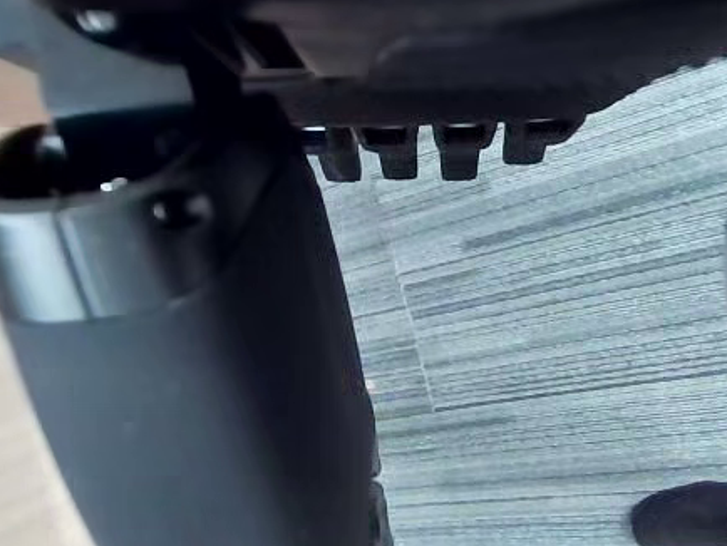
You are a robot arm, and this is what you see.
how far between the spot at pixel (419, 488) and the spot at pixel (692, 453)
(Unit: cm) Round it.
around 32 cm
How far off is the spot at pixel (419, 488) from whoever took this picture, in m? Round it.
around 0.66 m
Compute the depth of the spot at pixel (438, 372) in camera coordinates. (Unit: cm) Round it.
around 63 cm
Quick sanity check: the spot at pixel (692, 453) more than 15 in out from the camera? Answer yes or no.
yes
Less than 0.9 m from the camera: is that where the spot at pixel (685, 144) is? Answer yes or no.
yes
